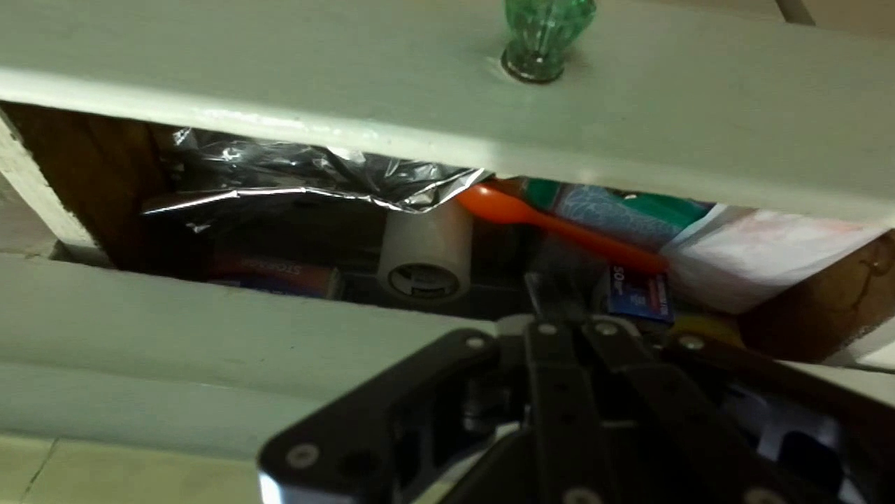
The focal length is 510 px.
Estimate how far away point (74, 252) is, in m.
0.266
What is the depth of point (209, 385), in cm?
21.6
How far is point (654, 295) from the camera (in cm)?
33.0
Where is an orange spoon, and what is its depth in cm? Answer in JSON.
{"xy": [501, 208], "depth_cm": 29.6}
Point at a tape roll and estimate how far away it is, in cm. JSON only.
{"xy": [427, 239], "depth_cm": 29.1}
